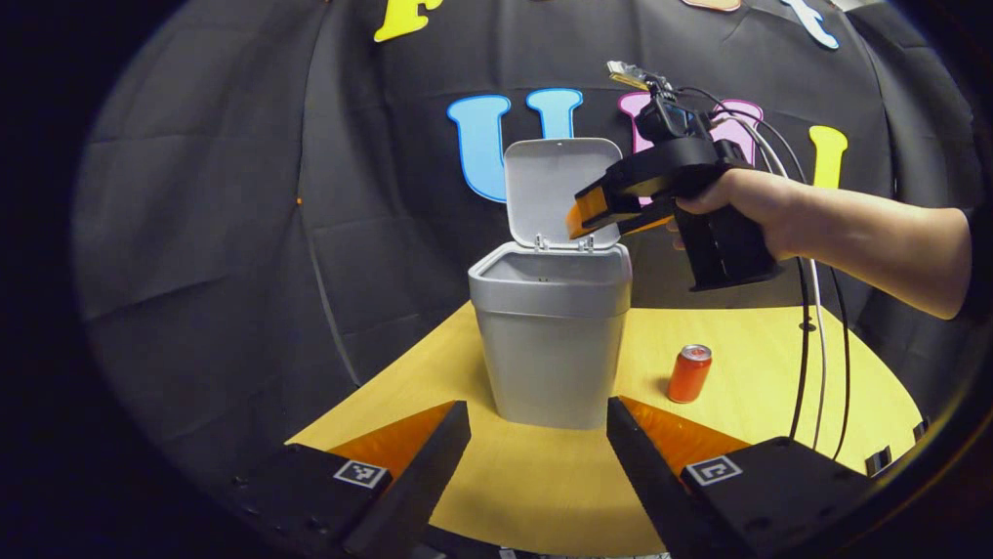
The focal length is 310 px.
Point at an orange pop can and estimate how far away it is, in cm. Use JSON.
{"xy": [690, 373], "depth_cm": 44.9}
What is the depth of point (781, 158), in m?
0.57
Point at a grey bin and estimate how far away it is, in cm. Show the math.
Position in the image: (553, 350)
Opposite edges: (469, 283), (631, 283)
Apparent span = 631 - 469 = 162 px
True span: about 19.3 cm
Depth = focal length * true span / apparent span = 310 * 19.3 / 162 = 36.9 cm
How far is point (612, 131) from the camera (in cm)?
66.4
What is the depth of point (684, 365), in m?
0.46
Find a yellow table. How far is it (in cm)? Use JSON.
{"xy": [753, 360], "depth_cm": 53.8}
